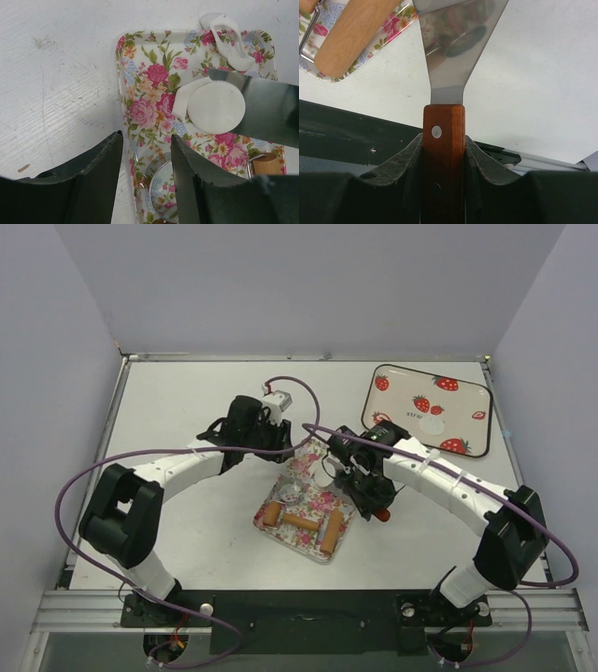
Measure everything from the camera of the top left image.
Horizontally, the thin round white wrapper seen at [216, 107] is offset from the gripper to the right.
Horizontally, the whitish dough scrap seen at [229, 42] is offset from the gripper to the right.
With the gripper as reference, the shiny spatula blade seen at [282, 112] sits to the right.
